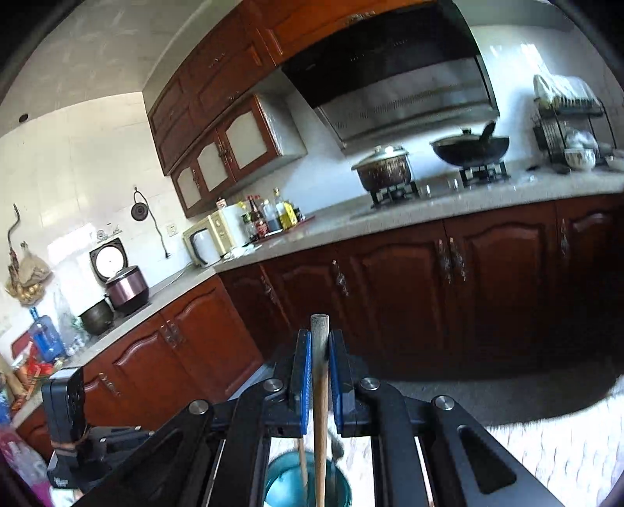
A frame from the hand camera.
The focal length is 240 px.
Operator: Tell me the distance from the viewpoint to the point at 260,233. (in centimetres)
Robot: ~139.2 centimetres.
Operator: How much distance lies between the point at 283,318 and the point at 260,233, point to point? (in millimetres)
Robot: ~529 millimetres.
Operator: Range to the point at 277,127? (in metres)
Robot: ~1.119 metres.
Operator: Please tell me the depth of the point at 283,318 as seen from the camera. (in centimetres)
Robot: ~121.1 centimetres.
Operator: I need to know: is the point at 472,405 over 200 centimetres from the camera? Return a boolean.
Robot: False
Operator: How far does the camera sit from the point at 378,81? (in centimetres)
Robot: ~80.9 centimetres.
